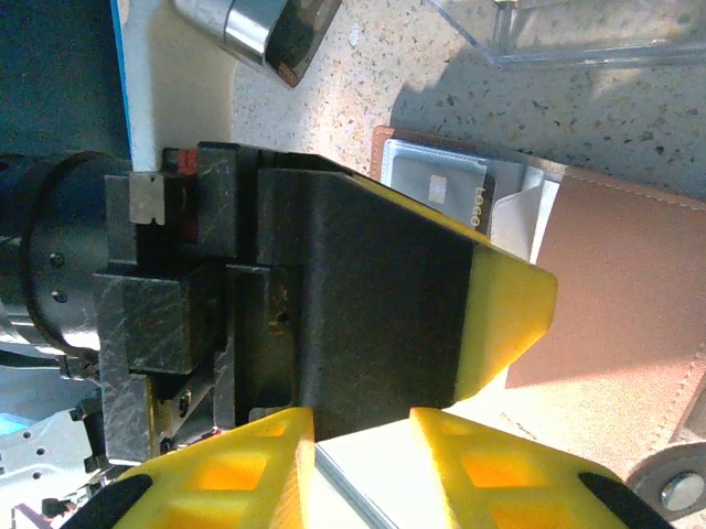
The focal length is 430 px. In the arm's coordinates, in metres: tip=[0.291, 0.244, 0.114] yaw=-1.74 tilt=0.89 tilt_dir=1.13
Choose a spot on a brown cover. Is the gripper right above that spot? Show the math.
Brown cover: pixel (618, 298)
Going straight down, the gripper lands at: (579, 315)
Gap right in the picture: about 0.011 m
Gap up in the picture: about 0.010 m
Picture right, in the arm's axes = (cos(yaw), sin(yaw)) = (cos(-1.74), sin(-1.74)) = (-0.168, -0.986)
Picture up, in the arm's axes = (-sin(yaw), cos(yaw)) = (0.986, -0.168)
Move = gap right * picture right + gap up * picture up = 0.011 * (-0.168, -0.986) + 0.010 * (0.986, -0.168) = (0.008, -0.013) m
Goal = tip + move = (0.291, 0.244) + (0.008, -0.013) = (0.299, 0.231) m
Distance to move = sqrt(0.008^2 + (-0.013)^2) = 0.015 m
Lined up (within 0.02 m)? 0.015 < 0.02, so yes
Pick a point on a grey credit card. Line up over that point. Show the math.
Grey credit card: pixel (442, 187)
Going straight down, the gripper lands at: (579, 315)
Gap right in the picture: about -0.053 m
Gap up in the picture: about 0.045 m
Picture right, in the arm's axes = (cos(yaw), sin(yaw)) = (cos(-1.74), sin(-1.74)) = (-0.168, -0.986)
Picture up, in the arm's axes = (-sin(yaw), cos(yaw)) = (0.986, -0.168)
Move = gap right * picture right + gap up * picture up = -0.053 * (-0.168, -0.986) + 0.045 * (0.986, -0.168) = (0.053, 0.045) m
Goal = tip + move = (0.291, 0.244) + (0.053, 0.045) = (0.344, 0.289) m
Distance to move = sqrt(0.053^2 + 0.045^2) = 0.070 m
Already lined up (within 0.02 m)? 0.070 >= 0.02, so no
